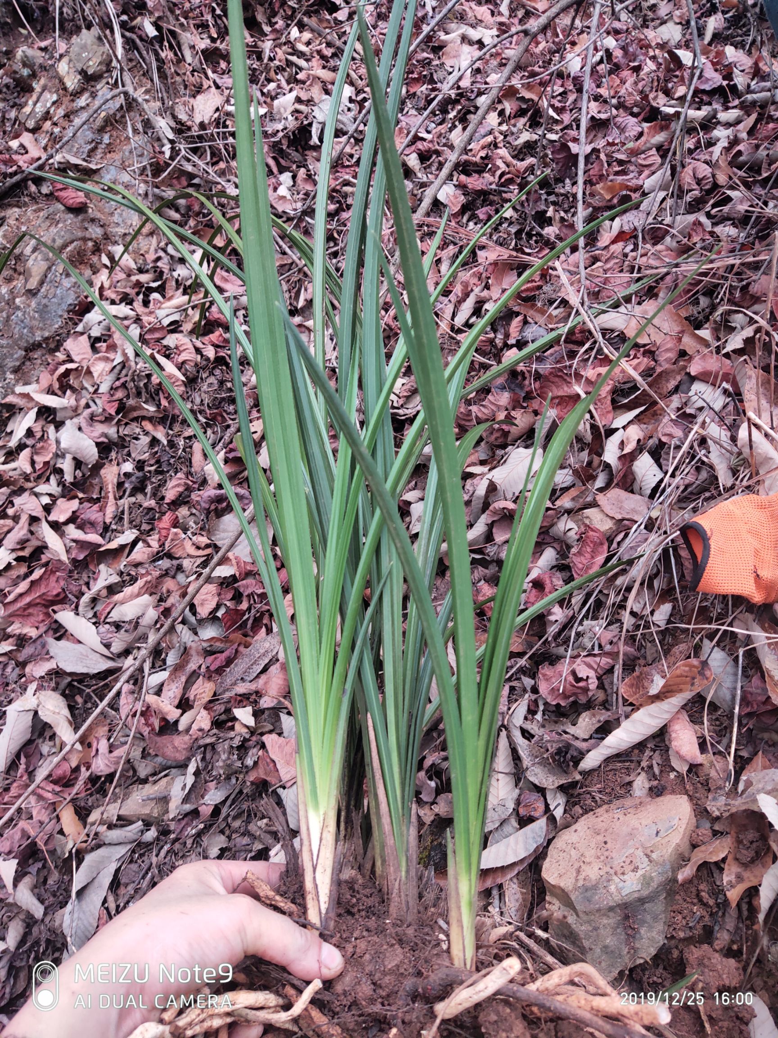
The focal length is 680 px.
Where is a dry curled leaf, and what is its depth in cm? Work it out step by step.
Location: (635, 730)
Opposite edges: (578, 769), (695, 690)
Apparent size = sqrt((695 - 578)**2 + (769 - 690)**2) = 141 px
Real size ~ 8.3 cm
Depth = focal length * real size / apparent size = 680 * 8.3 / 141 = 40.0 cm
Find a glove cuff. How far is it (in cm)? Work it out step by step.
Location: (696, 550)
Opposite edges: (694, 522), (696, 589)
Apparent size = sqrt((696 - 694)**2 + (589 - 522)**2) = 67 px
Real size ~ 4.0 cm
Depth = focal length * real size / apparent size = 680 * 4.0 / 67 = 40.6 cm
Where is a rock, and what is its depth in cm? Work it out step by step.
Location: (617, 879)
Opposite edges: (580, 956), (661, 796)
Apparent size = sqrt((661 - 580)**2 + (956 - 796)**2) = 179 px
Real size ~ 9.2 cm
Depth = focal length * real size / apparent size = 680 * 9.2 / 179 = 34.9 cm
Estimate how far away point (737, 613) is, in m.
0.41
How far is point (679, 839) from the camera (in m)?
0.35
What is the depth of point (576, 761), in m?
0.42
